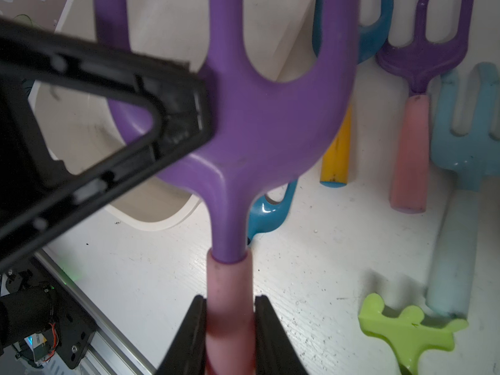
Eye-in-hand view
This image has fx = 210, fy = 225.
How long is the pink handle at (412, 167) please? Give it in centimetres. Round it.
roughly 10 cm
